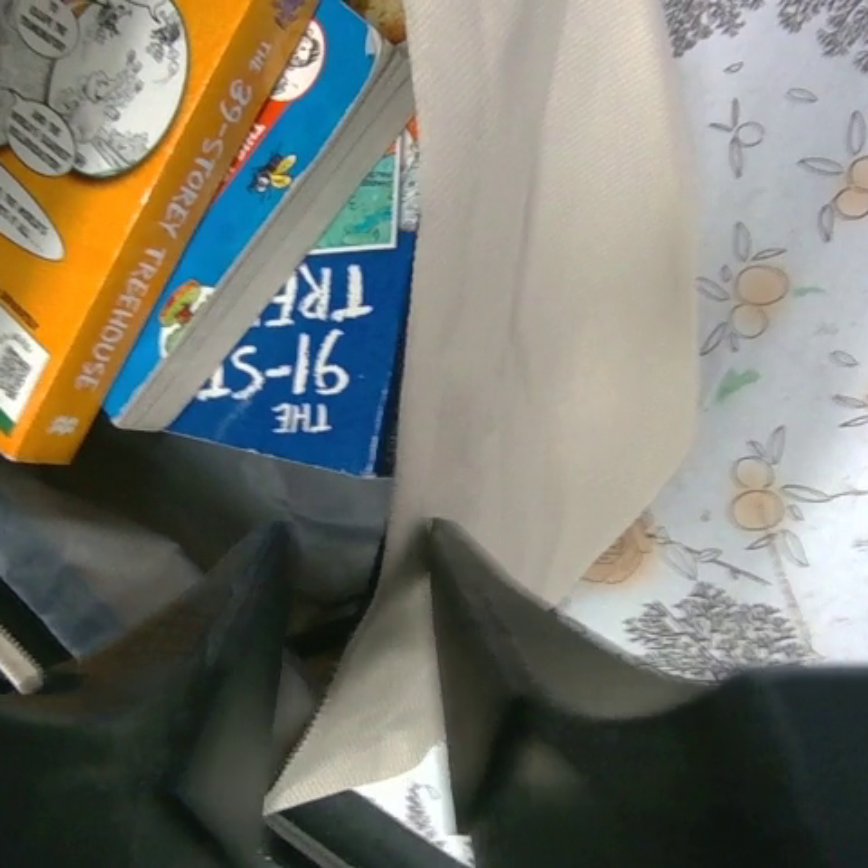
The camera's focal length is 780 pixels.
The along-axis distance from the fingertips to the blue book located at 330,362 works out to 80 mm.
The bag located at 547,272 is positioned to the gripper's right.
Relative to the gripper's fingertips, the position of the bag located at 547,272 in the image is higher.
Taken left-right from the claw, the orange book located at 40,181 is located 90 mm to the left.
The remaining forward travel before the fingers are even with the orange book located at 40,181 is 114 mm.
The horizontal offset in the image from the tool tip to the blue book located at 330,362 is 8 mm to the left.
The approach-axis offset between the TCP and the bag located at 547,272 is 76 mm.
